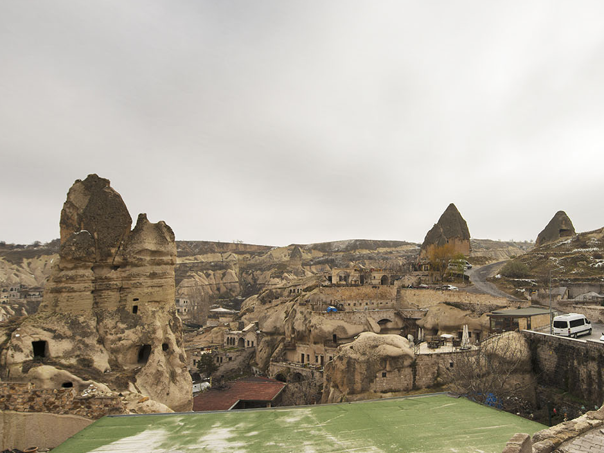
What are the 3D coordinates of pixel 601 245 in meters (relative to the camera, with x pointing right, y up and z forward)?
(47.26, -3.08, 52.22)

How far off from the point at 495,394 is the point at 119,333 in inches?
675

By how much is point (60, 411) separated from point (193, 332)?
45.1m

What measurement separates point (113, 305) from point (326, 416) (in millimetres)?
12513

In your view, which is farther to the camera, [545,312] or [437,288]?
[437,288]

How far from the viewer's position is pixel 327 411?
10.2 meters

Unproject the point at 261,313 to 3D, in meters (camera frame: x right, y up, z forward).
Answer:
(-4.72, -11.50, 50.26)

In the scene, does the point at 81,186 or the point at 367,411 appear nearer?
the point at 367,411

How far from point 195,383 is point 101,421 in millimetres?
26377

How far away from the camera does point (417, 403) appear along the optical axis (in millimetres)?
10527

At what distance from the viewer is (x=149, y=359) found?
56.6 feet

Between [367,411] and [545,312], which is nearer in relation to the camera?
[367,411]

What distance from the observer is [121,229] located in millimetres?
19858

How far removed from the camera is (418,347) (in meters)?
21.8

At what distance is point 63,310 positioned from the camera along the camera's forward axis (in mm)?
17975

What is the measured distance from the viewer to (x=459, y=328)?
2752cm

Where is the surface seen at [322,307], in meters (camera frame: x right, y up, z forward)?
(2.29, -7.89, 35.96)

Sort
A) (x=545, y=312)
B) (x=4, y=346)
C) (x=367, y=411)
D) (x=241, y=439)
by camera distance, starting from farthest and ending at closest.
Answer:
(x=545, y=312), (x=4, y=346), (x=367, y=411), (x=241, y=439)

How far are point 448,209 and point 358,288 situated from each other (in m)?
45.5

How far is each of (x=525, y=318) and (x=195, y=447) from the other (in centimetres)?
2177

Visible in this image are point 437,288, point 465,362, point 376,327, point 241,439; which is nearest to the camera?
point 241,439

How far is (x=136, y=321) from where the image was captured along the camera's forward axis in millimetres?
18106

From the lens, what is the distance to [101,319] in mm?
17816
